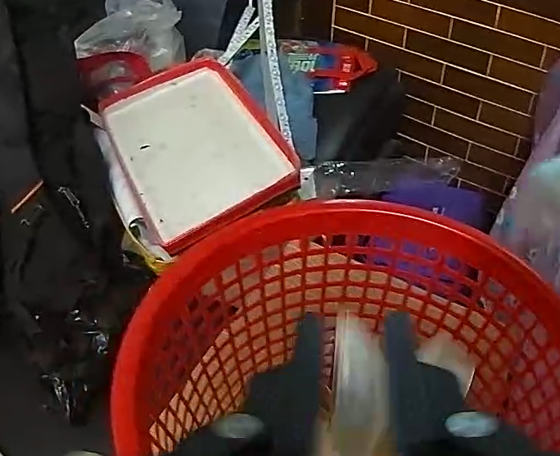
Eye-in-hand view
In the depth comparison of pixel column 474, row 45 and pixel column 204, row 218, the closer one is pixel column 204, row 218.
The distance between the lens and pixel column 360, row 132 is 37 inches.
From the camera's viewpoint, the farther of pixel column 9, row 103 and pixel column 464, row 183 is pixel column 464, row 183.
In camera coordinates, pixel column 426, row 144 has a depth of 44 inches.
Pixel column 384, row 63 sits 43 inches from the camera.
